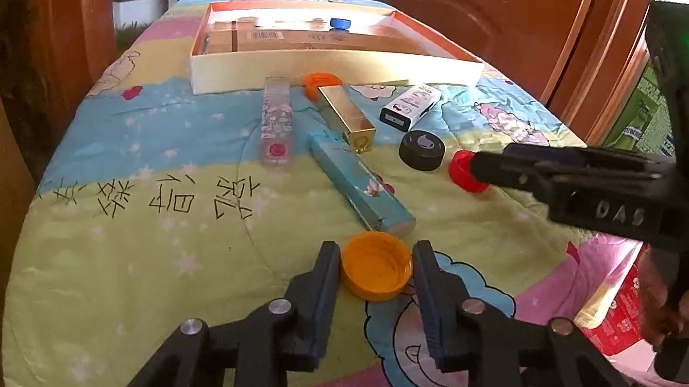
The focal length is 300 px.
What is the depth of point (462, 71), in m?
0.304
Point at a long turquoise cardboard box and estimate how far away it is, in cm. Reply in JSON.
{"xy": [359, 181], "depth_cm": 15.6}
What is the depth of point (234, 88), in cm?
21.2
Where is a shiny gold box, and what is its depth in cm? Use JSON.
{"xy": [346, 118], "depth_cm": 18.8}
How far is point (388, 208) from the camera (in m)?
0.146
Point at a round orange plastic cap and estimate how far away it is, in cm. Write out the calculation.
Location: (376, 266)
Edge pixels: (375, 231), (378, 303)
Size in the image = √((378 - 375)² + (303 - 231)²) = 72 px
Real size ≈ 3.0 cm
Depth = focal length × real size / size in the image = 300 × 3.0 / 72 = 12.5 cm
